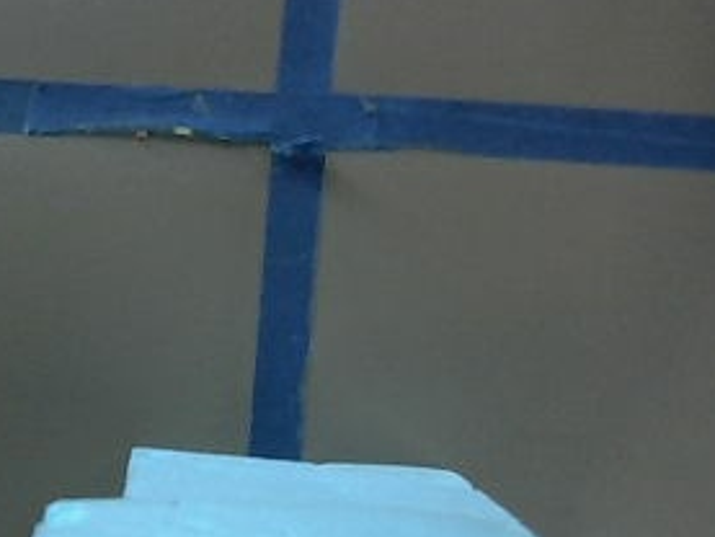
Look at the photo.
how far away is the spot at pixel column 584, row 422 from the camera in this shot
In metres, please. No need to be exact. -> about 0.23 metres
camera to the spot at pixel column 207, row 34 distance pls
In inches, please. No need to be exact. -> about 9 inches
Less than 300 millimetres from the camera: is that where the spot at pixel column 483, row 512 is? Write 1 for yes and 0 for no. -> 1
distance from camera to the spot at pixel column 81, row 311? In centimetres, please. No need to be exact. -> about 22 centimetres
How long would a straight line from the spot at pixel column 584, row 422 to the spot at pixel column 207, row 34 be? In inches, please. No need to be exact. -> about 4 inches
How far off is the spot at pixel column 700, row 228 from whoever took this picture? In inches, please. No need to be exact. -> about 9 inches
